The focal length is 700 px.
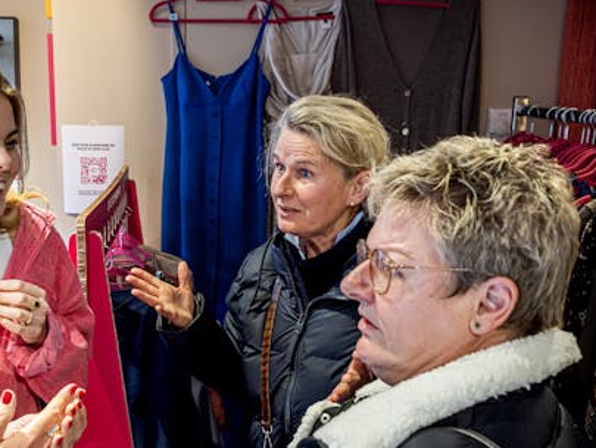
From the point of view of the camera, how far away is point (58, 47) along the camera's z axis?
3.05 metres

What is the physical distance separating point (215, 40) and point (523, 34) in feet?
4.63

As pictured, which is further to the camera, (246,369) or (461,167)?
(246,369)

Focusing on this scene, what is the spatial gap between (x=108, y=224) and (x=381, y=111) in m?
1.53

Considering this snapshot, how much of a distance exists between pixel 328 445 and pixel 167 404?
114cm

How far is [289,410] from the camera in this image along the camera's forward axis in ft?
5.53

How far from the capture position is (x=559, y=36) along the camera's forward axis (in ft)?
11.2

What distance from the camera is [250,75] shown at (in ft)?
10.1

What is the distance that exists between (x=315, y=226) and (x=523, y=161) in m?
0.76

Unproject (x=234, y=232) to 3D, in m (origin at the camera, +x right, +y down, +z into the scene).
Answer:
(-0.29, 0.04, 3.11)

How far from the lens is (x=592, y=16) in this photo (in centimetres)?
321

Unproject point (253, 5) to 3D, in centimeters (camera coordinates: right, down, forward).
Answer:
(-20, -97, 316)

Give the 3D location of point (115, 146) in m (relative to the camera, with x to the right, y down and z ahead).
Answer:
(-0.84, -0.36, 3.17)

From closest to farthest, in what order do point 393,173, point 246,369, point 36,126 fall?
point 393,173
point 246,369
point 36,126

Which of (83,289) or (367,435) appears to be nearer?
(367,435)

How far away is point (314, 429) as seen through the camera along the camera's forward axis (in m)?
1.21

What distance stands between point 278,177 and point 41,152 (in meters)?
2.74

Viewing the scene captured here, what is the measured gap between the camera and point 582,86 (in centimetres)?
321

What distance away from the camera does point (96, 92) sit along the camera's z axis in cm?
313

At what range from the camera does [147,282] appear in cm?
184

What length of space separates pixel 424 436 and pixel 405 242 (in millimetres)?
312

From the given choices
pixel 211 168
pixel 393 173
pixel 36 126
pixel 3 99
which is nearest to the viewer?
pixel 393 173

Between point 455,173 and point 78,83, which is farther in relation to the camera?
point 78,83
